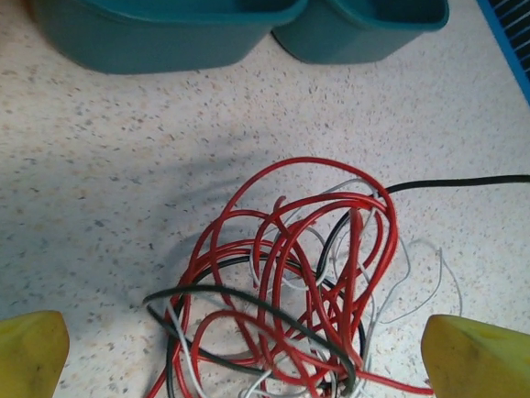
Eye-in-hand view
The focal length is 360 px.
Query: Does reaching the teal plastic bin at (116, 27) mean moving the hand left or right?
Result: Left
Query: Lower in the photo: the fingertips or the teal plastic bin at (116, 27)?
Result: The fingertips
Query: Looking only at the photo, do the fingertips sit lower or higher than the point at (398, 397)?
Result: Higher
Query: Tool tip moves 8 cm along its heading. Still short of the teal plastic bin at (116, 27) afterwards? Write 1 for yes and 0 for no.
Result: 1
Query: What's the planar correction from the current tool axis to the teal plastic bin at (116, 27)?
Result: Left 5.9 cm, up 7.0 cm
